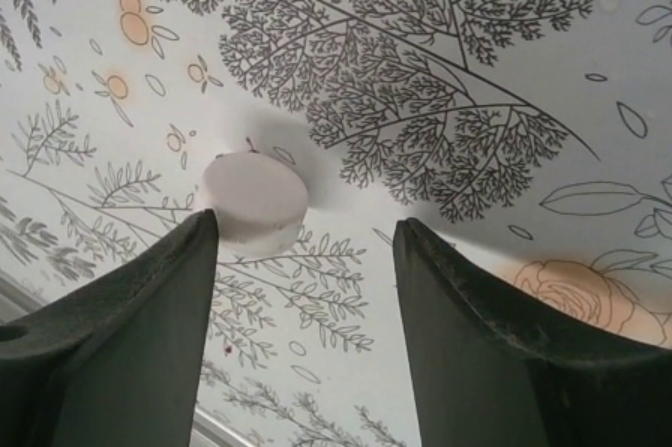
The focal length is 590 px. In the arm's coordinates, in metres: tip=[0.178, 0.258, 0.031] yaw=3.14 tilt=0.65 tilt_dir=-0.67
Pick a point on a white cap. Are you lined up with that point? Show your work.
White cap: pixel (255, 203)
Where the gripper would land if lowered vertically: (340, 191)
Offset right in the image: about -0.018 m
Offset up in the image: about -0.001 m
Image right, in the arm's axes = (cos(yaw), sin(yaw)) = (cos(3.14), sin(3.14)) = (-1.000, 0.002)
Image up, in the arm's axes = (-sin(yaw), cos(yaw)) = (-0.002, -1.000)
Move = offset right * image right + offset up * image up = -0.018 * (-1.000, 0.002) + (-0.001) * (-0.002, -1.000) = (0.018, 0.001) m
Target = tip + move = (0.178, 0.258) + (0.018, 0.001) = (0.196, 0.259) m
Distance to move = sqrt(0.018^2 + 0.001^2) = 0.018 m
Lined up (within 0.02 m)? 0.018 < 0.02, so yes
